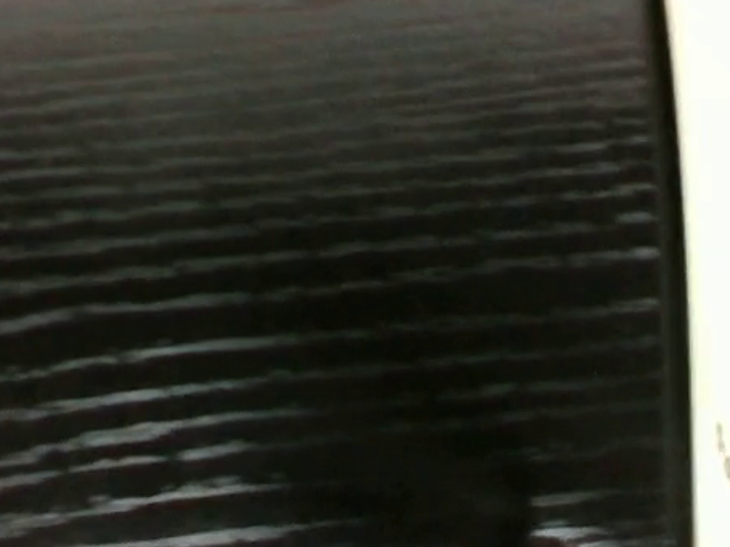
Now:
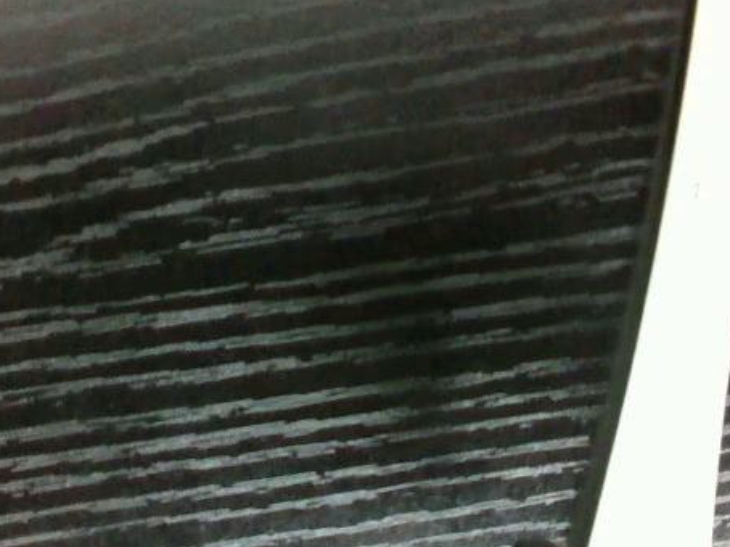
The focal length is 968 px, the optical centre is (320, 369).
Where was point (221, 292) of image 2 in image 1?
out of view
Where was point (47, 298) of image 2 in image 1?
out of view
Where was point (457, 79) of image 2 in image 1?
[351, 434]
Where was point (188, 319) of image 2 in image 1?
out of view
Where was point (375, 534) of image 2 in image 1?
out of view
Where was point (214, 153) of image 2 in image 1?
[65, 504]
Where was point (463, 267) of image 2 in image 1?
out of view
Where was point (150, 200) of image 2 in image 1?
out of view
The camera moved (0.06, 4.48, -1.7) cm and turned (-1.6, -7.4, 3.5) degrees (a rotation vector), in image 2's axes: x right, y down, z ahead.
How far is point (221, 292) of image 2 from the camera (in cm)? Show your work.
In image 1: out of view, so can't triangulate
Estimated depth ≈ 14.1 cm
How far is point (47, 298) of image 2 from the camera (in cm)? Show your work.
In image 1: out of view, so can't triangulate
Estimated depth ≈ 14.0 cm
